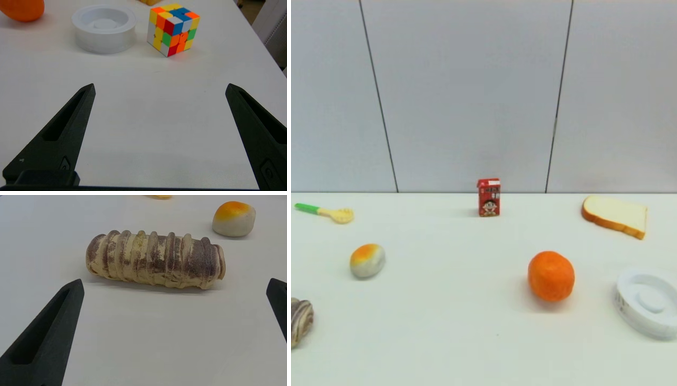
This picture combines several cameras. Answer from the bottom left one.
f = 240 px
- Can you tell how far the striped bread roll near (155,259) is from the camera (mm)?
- 267mm, roughly.
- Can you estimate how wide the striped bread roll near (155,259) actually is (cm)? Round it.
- Roughly 6cm.
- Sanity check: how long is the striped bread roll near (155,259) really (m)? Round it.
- I make the striped bread roll near (155,259) about 0.16m.
